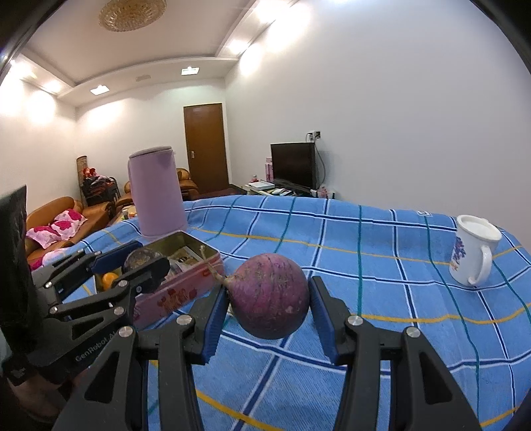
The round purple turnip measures 42 mm across.
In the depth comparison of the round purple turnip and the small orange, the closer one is the round purple turnip.
